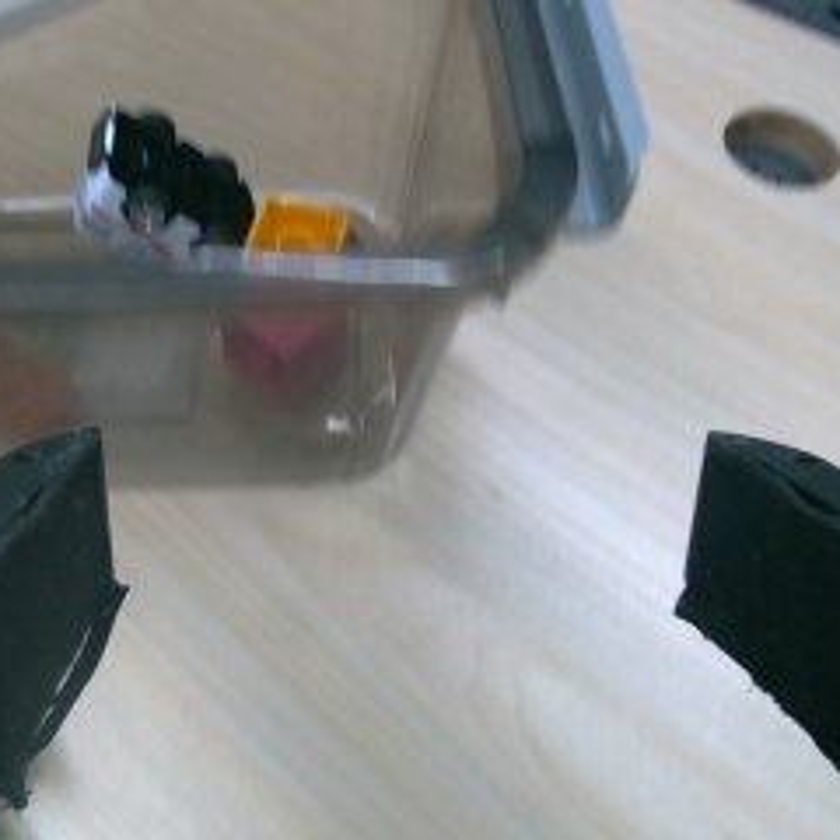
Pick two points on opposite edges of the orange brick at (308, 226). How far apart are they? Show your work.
True span ≈ 3.4 cm
Endpoints: (254, 222), (348, 229)
Span in pixels = √((348 - 254)² + (229 - 222)²) = 94 px
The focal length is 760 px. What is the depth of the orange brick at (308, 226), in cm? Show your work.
Distance = focal length · true span / span in pixels = 760 · 3.4 / 94 = 27.5 cm
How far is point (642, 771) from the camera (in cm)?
21.2
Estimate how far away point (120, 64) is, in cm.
28.8
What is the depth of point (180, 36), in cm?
27.6
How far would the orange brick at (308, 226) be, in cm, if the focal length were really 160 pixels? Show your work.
Distance = focal length · true span / span in pixels = 160 · 3.4 / 94 = 5.8 cm
